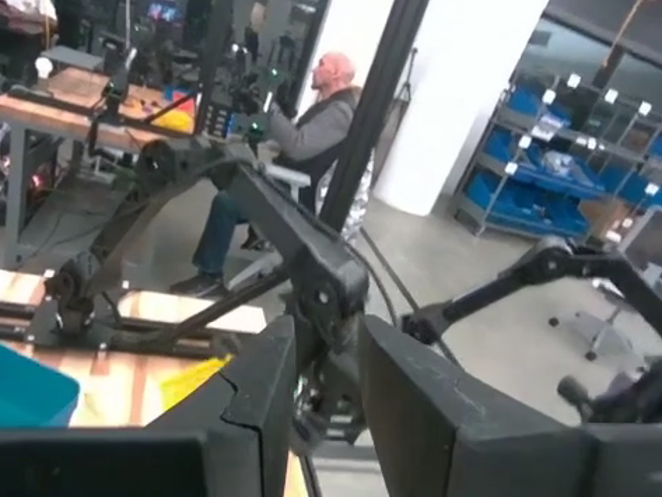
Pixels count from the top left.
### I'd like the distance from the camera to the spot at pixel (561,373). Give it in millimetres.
about 3157 mm

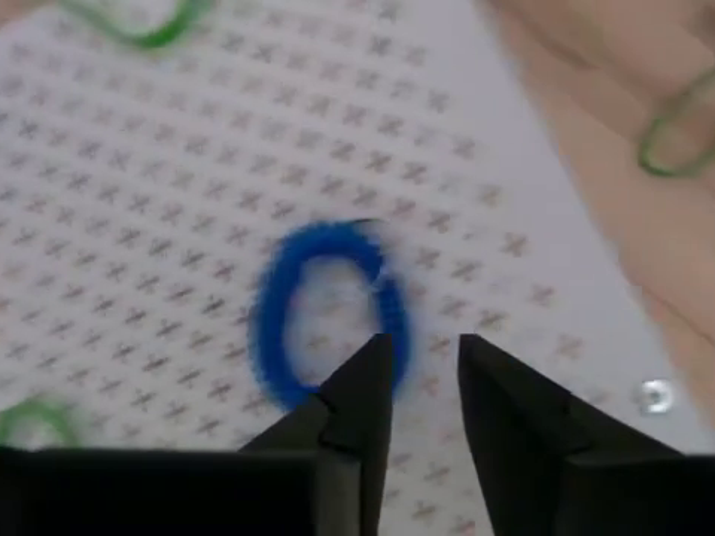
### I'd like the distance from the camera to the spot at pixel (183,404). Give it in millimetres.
about 145 mm

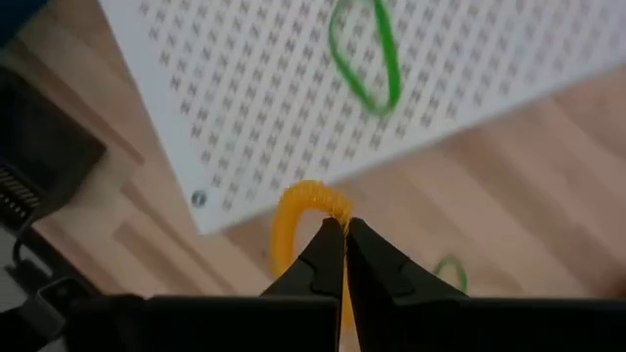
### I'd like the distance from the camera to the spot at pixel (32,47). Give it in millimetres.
about 335 mm

